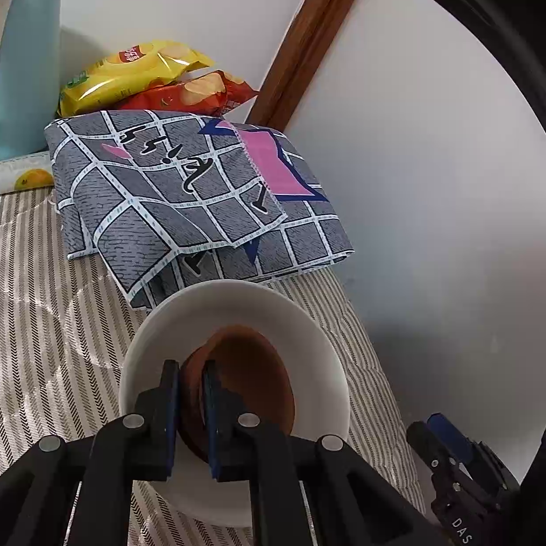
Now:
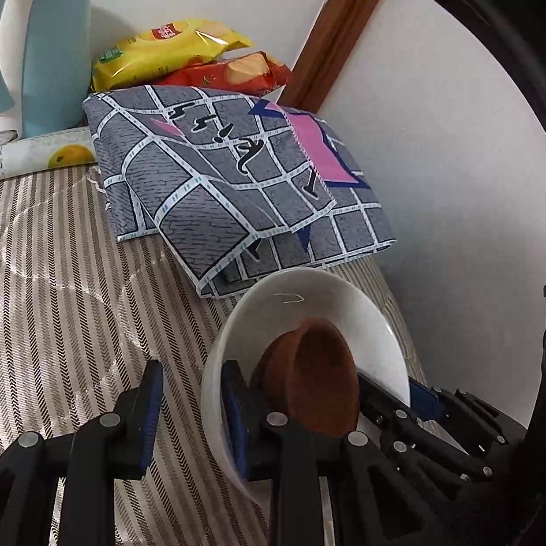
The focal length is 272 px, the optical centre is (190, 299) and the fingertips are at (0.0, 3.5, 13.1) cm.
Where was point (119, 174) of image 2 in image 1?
[69, 197]
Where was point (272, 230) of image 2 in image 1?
[203, 245]
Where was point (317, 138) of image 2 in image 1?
[272, 153]
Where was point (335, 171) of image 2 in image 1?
[289, 185]
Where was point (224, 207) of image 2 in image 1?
[150, 226]
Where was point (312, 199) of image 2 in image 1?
[260, 214]
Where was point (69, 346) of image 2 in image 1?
[21, 352]
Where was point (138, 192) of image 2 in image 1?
[82, 214]
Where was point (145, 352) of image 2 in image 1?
[86, 359]
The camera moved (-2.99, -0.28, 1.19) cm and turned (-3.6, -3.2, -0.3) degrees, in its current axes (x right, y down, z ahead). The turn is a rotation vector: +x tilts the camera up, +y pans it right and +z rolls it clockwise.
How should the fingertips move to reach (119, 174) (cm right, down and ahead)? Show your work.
Match in image 1: (69, 197)
Lens distortion: too large to triangulate
Depth by eye ~ 16.5 cm
Right of the camera ~ -4.8 cm
Down from the camera ~ -8.5 cm
Offset = (right, down, depth) - fingertips = (-4.8, -8.5, 16.5) - (0.0, 3.5, 13.1) = (-4.8, -12.0, 3.4) cm
Would closing now pinch that exact spot? no
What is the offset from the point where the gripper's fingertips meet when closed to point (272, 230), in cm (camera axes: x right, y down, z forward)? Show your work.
Match in image 1: (203, 245)
Lens distortion: too large to triangulate
Depth by eye ~ 14.6 cm
Right of the camera ~ 4.7 cm
Down from the camera ~ -3.9 cm
Offset = (right, down, depth) - fingertips = (4.7, -3.9, 14.6) - (0.0, 3.5, 13.1) = (4.7, -7.4, 1.5) cm
Would closing now pinch that exact spot? no
